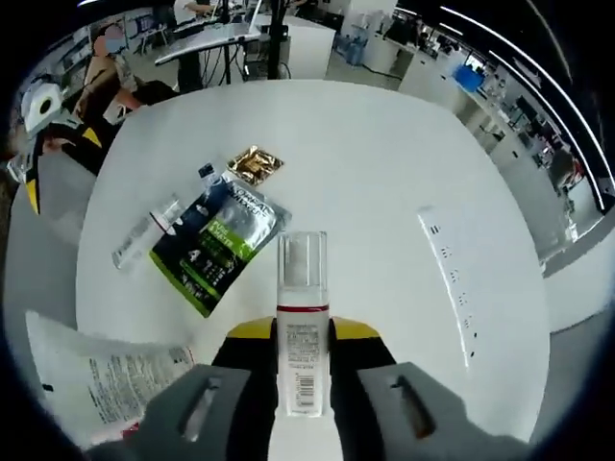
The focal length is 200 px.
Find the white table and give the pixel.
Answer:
(384, 173)

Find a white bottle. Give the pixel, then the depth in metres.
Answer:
(303, 288), 0.099 metres

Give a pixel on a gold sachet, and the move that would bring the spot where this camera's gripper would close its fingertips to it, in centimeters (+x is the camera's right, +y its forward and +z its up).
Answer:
[255,163], offset (-8.6, 15.4, 15.2)

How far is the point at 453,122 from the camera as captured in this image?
530 mm

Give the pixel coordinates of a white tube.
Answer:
[101, 379]

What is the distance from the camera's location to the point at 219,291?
0.648ft

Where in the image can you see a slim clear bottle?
[146,242]

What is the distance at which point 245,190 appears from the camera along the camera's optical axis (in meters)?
0.258

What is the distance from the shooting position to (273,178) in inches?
10.84

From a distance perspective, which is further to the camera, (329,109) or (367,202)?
(329,109)

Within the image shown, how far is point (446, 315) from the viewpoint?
22.0cm

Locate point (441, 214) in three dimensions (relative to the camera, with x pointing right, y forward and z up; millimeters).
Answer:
(240, 299, 26)

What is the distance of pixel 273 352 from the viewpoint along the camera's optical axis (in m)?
0.076

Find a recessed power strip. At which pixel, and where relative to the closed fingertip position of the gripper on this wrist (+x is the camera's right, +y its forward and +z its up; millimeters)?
[450,280], offset (210, 118, -24)

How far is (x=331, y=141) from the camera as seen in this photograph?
0.328 metres

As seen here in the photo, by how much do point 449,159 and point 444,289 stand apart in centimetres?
33.7

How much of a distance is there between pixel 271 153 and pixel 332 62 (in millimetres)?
3264

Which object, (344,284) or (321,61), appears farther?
(321,61)

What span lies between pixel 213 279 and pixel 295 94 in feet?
1.385

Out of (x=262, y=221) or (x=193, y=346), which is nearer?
(x=193, y=346)

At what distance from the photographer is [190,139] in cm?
29.2

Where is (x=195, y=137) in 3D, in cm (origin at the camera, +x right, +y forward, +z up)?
(-19.6, 29.6, 16.4)

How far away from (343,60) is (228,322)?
3833 millimetres
